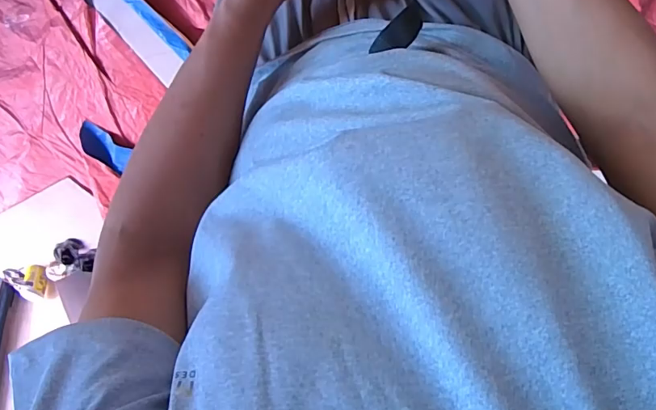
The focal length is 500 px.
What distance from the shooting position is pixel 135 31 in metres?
1.452

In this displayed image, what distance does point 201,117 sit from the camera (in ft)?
1.258

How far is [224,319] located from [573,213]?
179 mm

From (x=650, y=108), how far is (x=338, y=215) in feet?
0.748

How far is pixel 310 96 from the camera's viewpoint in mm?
372

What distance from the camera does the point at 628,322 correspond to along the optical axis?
0.600 feet

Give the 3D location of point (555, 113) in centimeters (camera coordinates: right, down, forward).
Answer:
(18.9, -7.1, 37.9)

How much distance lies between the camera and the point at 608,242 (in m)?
0.205

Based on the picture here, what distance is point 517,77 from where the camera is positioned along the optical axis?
404 mm

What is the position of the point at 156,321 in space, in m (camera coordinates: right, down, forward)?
(-0.113, 0.080, 0.313)

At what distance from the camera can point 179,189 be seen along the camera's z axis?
0.374 metres

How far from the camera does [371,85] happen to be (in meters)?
0.341

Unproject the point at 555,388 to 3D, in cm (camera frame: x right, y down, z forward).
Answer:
(8.7, 7.7, 17.5)

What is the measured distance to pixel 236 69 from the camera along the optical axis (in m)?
0.405
